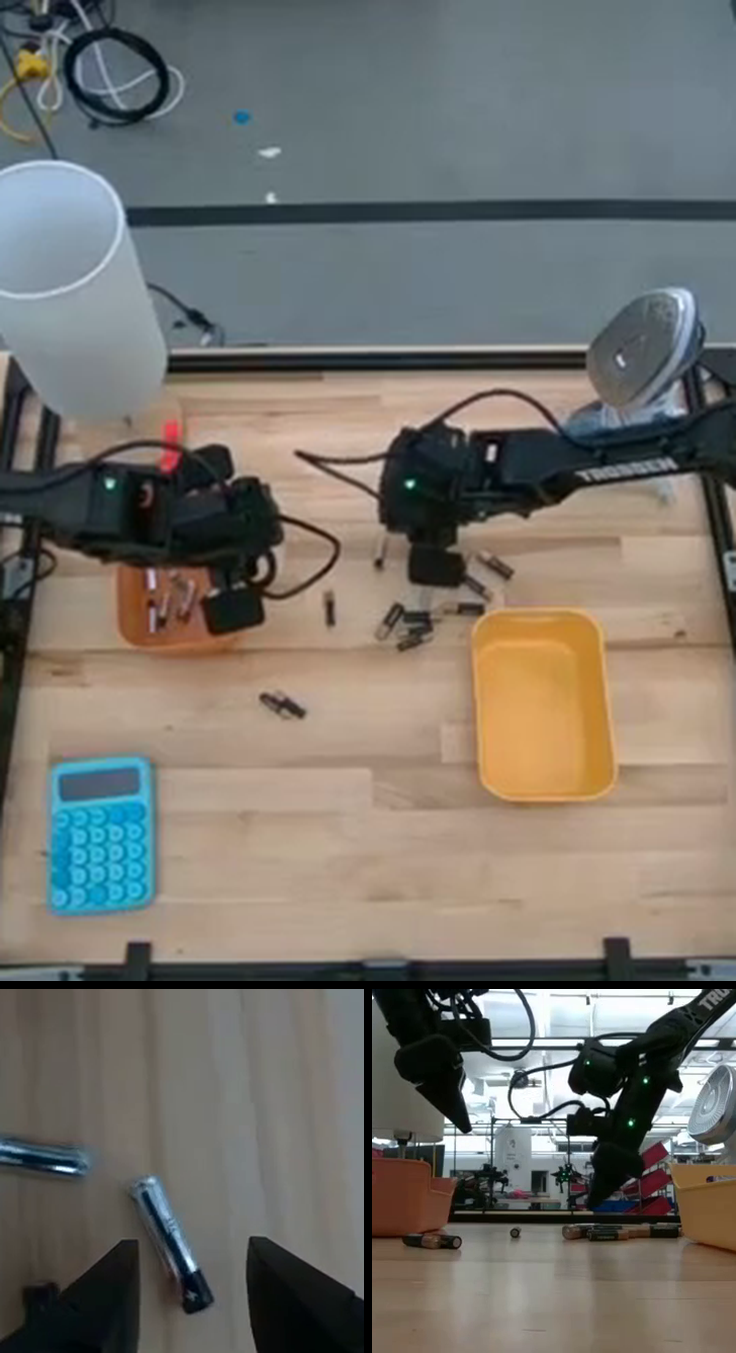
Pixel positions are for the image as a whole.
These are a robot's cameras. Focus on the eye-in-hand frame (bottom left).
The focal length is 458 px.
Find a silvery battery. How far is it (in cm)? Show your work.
Position in the image: (169, 1242)
Edges: (141, 1180), (202, 1309)
Apparent span = sqrt((202 - 141)^2 + (1309 - 1180)^2) = 143 px
Actual span: about 4.2 cm
Distance = focal length * actual span / apparent span = 458 * 4.2 / 143 = 13.5 cm
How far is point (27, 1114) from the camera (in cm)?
13.7
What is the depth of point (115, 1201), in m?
0.14
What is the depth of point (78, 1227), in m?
0.14
